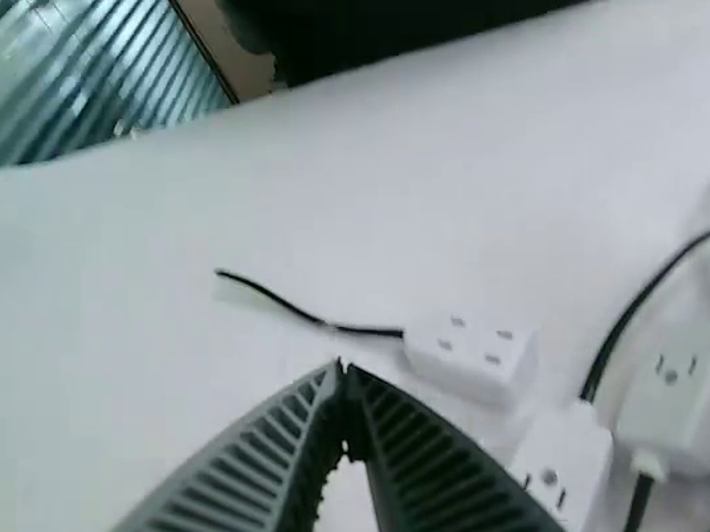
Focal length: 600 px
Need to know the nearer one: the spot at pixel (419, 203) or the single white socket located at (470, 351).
the single white socket located at (470, 351)
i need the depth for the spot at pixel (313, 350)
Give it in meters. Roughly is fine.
0.26 m
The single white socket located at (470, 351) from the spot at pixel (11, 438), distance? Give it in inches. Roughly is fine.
8 in
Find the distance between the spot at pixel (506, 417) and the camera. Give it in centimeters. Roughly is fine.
21 cm
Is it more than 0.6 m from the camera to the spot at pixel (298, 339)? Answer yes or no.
no
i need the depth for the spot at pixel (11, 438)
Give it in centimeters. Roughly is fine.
28 cm
